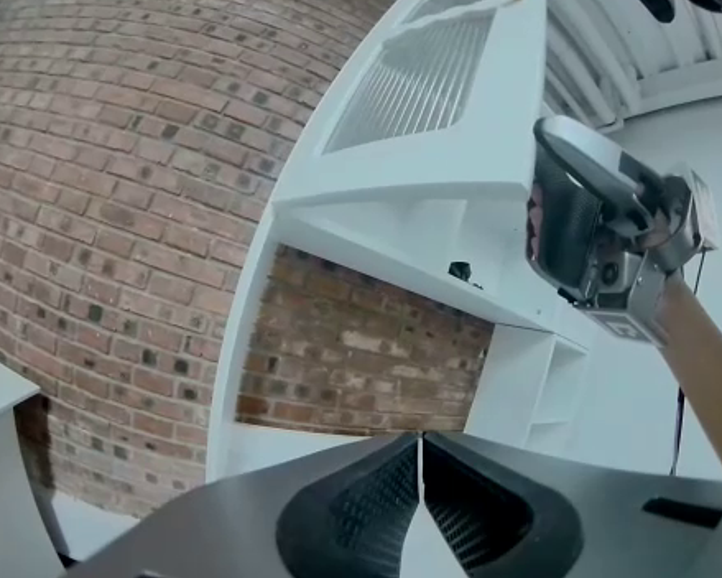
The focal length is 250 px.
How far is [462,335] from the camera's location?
81.0cm

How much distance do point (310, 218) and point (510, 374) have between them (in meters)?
0.681

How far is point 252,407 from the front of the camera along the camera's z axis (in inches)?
24.13

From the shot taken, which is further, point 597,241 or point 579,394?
point 579,394

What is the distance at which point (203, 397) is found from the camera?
57.6cm

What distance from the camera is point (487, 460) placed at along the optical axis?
2.51 inches

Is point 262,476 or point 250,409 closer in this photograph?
point 262,476

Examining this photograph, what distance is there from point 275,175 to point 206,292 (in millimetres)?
332

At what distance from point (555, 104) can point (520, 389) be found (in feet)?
5.465

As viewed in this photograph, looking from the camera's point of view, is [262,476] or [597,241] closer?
[262,476]

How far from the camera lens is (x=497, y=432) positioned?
0.593m

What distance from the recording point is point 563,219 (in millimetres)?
150

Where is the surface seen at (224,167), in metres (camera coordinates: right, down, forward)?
(-0.351, -0.304, 0.590)

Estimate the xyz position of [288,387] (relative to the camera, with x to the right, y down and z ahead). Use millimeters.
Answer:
(-200, 258, 642)

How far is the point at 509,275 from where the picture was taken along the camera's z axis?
0.726 m

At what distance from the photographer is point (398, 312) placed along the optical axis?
733 mm

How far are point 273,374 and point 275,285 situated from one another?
8.95 inches
